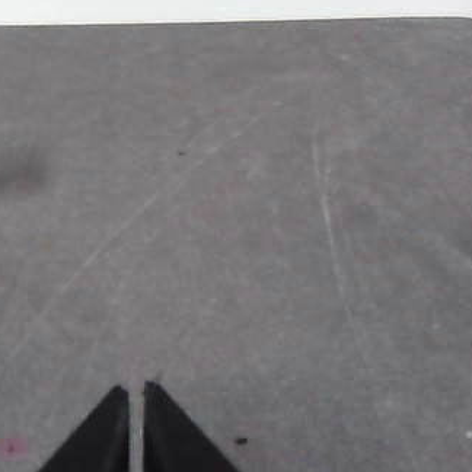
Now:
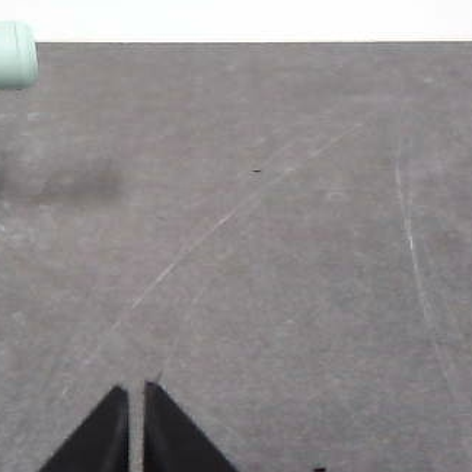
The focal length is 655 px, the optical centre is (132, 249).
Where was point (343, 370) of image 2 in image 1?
[263, 344]
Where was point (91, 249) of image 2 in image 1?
[16, 238]
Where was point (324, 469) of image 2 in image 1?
[245, 440]
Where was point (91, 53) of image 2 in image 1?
[13, 37]
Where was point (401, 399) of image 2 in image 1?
[317, 369]
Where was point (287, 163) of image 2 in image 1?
[210, 144]
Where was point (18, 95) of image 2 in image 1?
out of view
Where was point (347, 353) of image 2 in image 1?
[267, 327]
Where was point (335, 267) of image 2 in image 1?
[256, 244]
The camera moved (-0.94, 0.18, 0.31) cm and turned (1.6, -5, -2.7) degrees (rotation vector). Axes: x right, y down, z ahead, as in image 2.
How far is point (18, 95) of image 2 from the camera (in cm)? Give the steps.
In image 1: out of view, so can't triangulate
Depth by eye: about 57.1 cm
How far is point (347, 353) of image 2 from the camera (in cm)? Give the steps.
In image 1: (267, 327)
Lens distortion: small
Corrected for the turn = (267, 327) rotated by (-1.6, 5, 2.7) degrees = (324, 355)
Parallax in x = 324 - 347 = -23 px
Pixels from centre = 324 - 132 = 192 px
Depth = (focal length * move right - pixels from centre * move ahead) / parallax = (655 * (-0.94) - 192 * 0.31) / (-23) = (-615.7 - 59.52) / (-23) = -675.22 / (-23) = 29.4 cm
